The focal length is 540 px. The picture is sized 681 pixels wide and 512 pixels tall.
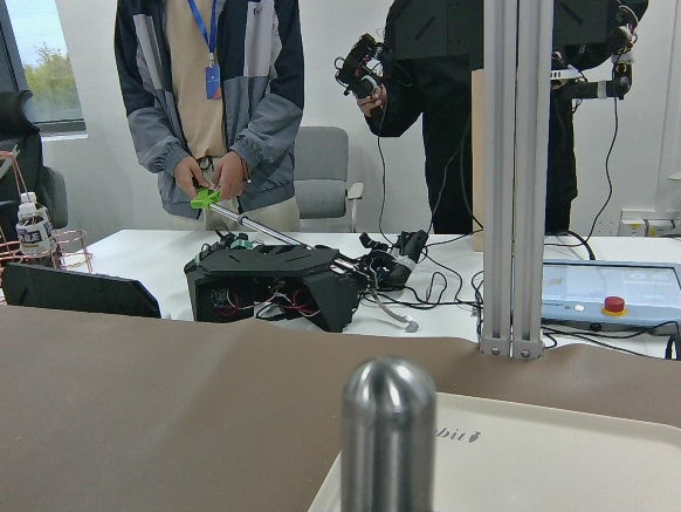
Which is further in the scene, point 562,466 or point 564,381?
point 564,381

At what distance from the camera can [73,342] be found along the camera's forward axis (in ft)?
2.560

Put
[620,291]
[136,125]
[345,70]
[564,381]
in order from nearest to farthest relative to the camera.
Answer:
[564,381], [620,291], [345,70], [136,125]

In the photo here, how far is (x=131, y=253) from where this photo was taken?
57.13 inches

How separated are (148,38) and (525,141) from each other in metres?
1.149

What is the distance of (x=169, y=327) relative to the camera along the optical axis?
0.795 meters

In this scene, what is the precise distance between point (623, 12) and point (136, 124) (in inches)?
46.30

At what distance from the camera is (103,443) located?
0.561 m

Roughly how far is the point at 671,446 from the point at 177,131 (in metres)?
1.333

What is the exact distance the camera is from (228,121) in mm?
1437

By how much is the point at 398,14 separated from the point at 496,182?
685 mm

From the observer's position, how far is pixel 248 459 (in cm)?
51.8

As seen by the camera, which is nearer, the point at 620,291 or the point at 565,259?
the point at 620,291

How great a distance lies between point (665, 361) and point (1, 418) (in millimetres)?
750

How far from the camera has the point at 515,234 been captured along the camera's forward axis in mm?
577

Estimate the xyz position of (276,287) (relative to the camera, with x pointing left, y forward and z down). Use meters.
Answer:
(0.116, 0.985, 0.057)

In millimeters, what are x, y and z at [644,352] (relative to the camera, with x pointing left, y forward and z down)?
(-449, 802, 142)

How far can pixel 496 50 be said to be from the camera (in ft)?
1.692

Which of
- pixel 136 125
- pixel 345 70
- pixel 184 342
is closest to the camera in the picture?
pixel 184 342

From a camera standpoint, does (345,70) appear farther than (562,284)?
Yes

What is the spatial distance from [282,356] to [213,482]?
0.693ft

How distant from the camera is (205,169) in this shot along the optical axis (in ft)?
4.851

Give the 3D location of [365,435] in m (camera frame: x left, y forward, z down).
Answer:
(-0.006, 0.126, 0.042)
